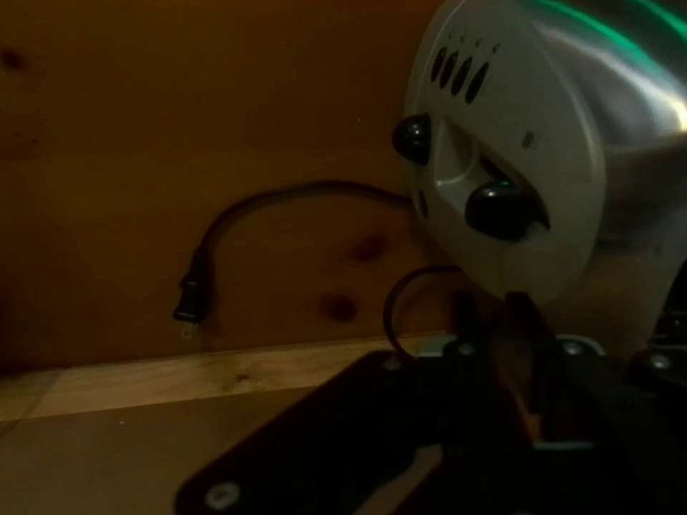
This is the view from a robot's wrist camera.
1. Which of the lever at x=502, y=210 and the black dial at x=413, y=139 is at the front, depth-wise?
The lever
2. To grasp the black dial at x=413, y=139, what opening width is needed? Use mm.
19 mm
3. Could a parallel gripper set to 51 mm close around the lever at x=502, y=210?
Yes
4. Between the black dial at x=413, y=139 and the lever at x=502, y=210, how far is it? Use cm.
8.5 cm
